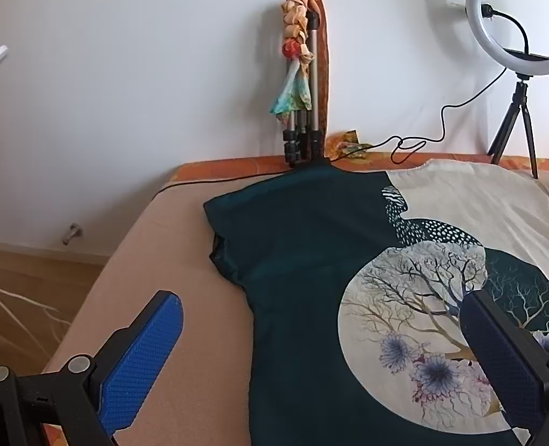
Q: what depth is pixel (177, 425) at
A: about 25.5cm
Q: At what distance from the camera does pixel (290, 34) appear?
A: about 48.8cm
Q: Does pixel (299, 271) lie farther from the camera than pixel (222, 336)?
A: yep
Q: What's the depth of pixel (185, 261) in this frame?
A: about 45.0cm
Q: Range to pixel (415, 345)?
A: about 29.1cm
